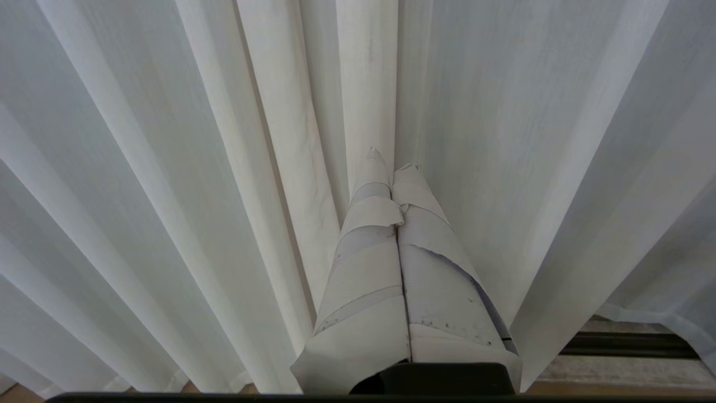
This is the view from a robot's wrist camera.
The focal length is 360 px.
Q1. Compute the depth of the surface at x=557, y=385 in camera coordinates. Report lengths in centimetres. Just the number.
A1. 87.9

Q2. Compute the depth of the surface at x=666, y=248 in camera coordinates. Report lengths in centimetres. Just the number.
A2. 75.9

Q3. How far do you reckon the surface at x=557, y=385 is from the surface at x=666, y=248 in centimetres? Just the number.
A3. 40.4

